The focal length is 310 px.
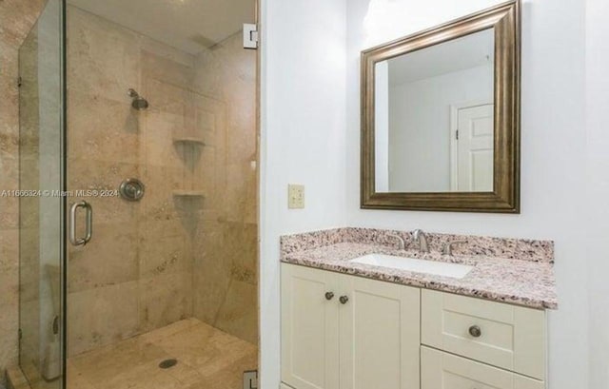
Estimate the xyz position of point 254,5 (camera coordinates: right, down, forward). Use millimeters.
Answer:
(-227, -860, 1424)

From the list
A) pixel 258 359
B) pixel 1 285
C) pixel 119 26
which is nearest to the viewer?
pixel 258 359

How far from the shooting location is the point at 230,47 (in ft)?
6.07

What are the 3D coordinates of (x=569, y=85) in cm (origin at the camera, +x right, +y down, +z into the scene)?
(100, -41, 118)

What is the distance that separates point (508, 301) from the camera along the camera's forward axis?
862 mm

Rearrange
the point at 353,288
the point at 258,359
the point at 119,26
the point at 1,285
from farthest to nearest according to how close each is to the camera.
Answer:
the point at 119,26
the point at 1,285
the point at 258,359
the point at 353,288

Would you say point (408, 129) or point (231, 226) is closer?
point (408, 129)

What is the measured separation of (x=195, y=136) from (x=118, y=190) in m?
0.61

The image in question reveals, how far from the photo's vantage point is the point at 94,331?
77.6 inches

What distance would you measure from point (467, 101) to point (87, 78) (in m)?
2.16

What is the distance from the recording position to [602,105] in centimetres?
108

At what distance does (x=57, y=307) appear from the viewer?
1.53m

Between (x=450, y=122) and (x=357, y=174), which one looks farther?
(x=357, y=174)

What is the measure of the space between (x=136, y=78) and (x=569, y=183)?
2.43 metres

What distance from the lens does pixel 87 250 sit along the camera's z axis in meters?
1.95

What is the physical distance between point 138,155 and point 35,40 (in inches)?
30.8

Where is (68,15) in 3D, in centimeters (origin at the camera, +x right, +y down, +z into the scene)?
(-133, -101, 177)

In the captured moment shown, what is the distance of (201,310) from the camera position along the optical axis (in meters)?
2.19

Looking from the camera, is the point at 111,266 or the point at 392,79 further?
the point at 111,266

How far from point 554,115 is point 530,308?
81 cm

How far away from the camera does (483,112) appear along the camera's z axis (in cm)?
138

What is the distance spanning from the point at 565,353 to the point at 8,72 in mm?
2780

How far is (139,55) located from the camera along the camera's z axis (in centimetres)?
210
